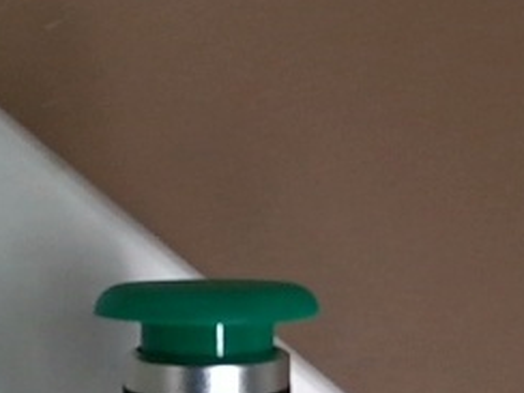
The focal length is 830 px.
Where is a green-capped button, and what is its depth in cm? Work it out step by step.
Location: (194, 318)
Edges: (206, 280), (206, 361)
Apparent size = 361 - 280 = 81 px
Real size ≈ 1.4 cm
Depth = focal length · real size / apparent size = 830 · 1.4 / 81 = 14.3 cm
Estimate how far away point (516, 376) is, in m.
0.336
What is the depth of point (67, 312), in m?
0.244
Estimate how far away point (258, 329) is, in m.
0.143
